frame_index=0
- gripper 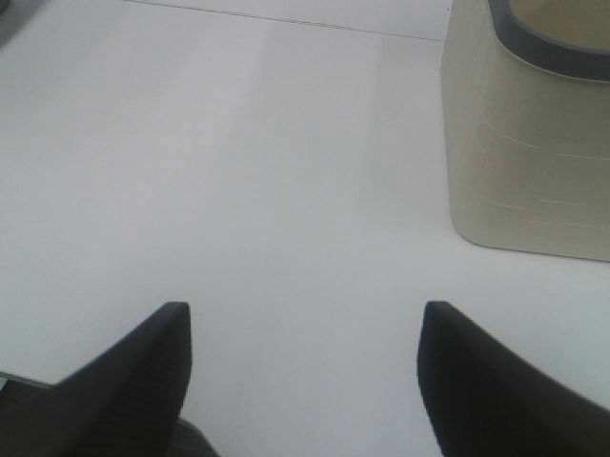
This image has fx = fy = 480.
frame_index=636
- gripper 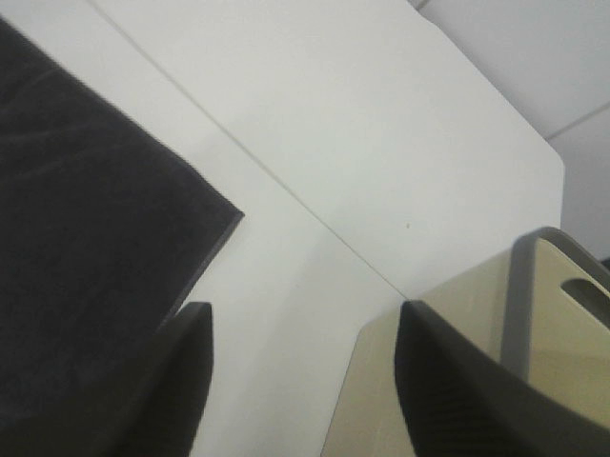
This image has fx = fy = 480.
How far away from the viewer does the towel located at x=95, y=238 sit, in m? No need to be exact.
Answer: 0.37m.
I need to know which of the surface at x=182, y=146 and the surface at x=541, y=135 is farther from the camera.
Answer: The surface at x=541, y=135.
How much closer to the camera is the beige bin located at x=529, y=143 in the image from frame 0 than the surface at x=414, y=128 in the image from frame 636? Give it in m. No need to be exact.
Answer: 0.32m.
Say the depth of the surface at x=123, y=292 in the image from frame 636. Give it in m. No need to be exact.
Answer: 0.36m.
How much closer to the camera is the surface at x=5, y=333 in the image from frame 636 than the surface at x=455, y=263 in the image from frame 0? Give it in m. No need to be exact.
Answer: 0.11m.
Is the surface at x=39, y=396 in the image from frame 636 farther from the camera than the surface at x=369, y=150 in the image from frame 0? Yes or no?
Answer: No.
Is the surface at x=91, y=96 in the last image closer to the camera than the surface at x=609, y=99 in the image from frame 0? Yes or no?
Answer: No.
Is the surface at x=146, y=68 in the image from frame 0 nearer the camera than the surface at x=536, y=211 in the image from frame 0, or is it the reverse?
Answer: The surface at x=536, y=211 in the image from frame 0.
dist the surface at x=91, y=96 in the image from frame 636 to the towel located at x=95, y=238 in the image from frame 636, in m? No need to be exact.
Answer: 0.13m.
